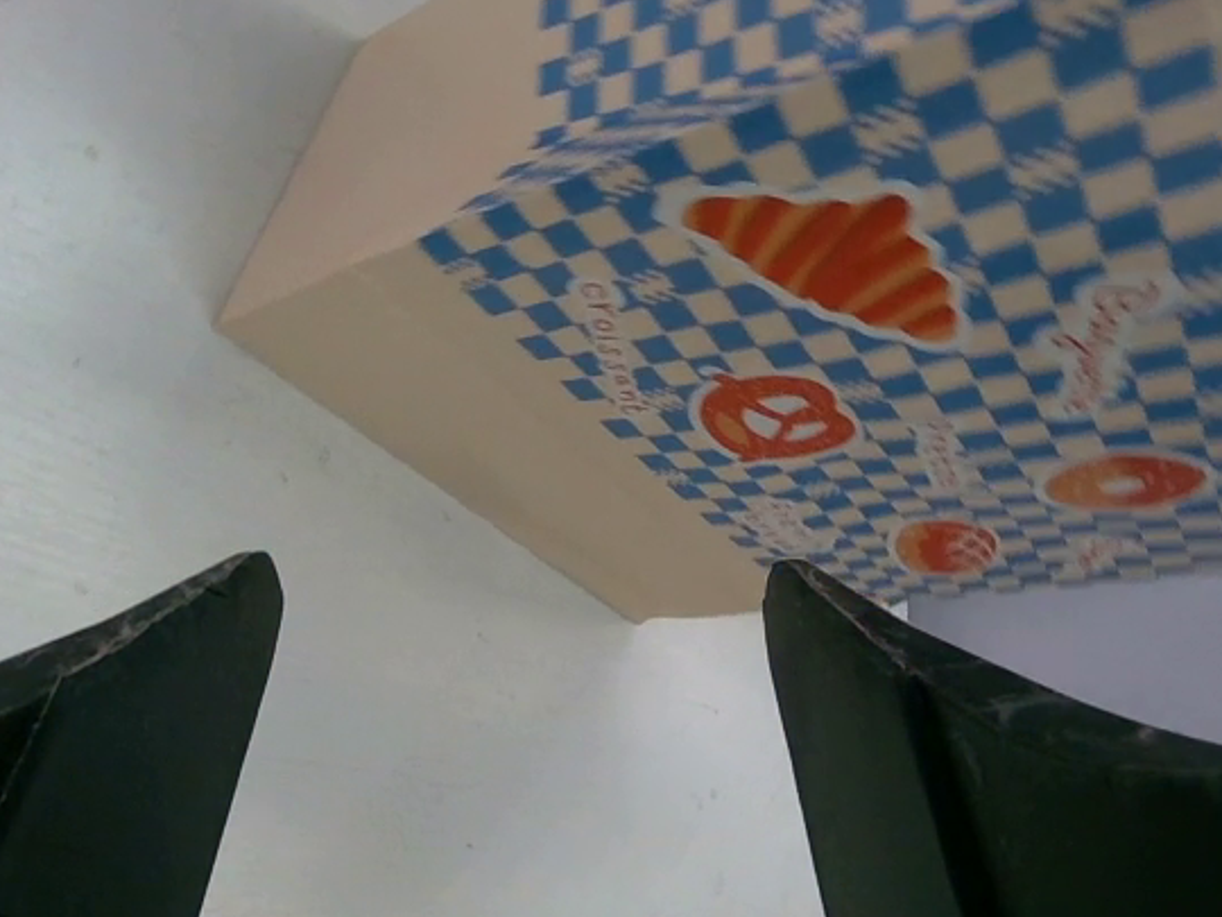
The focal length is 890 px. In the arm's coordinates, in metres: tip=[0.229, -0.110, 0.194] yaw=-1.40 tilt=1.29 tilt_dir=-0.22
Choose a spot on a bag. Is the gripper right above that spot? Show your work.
Bag: pixel (729, 250)
Spot straight below the gripper: (51, 610)
Offset right in the picture ≈ 0.070 m
Offset up in the picture ≈ 0.084 m
Picture right, in the arm's axes = (cos(yaw), sin(yaw)) = (cos(-1.40), sin(-1.40)) = (0.170, -0.985)
Picture up, in the arm's axes = (-sin(yaw), cos(yaw)) = (0.985, 0.170)
Move = offset right × picture right + offset up × picture up = 0.070 × (0.170, -0.985) + 0.084 × (0.985, 0.170) = (0.095, -0.055) m
Goal = tip + move = (0.229, -0.110) + (0.095, -0.055) = (0.324, -0.165) m
Distance to move = √(0.095² + (-0.055)²) = 0.110 m
Lined up (within 0.02 m)? 0.110 ≥ 0.02, so no
